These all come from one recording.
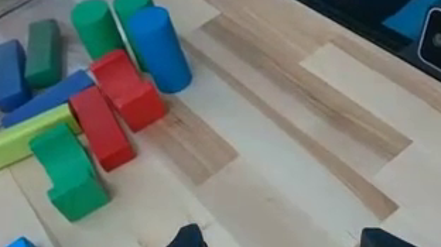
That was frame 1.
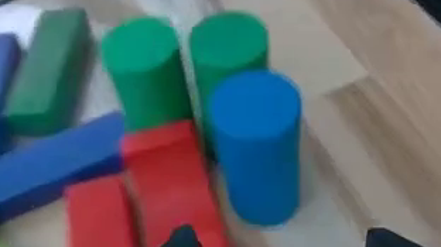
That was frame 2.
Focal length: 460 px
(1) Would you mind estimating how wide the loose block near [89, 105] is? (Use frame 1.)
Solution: Around 0.025 m.
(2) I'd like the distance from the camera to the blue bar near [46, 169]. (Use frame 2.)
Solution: Around 0.193 m.
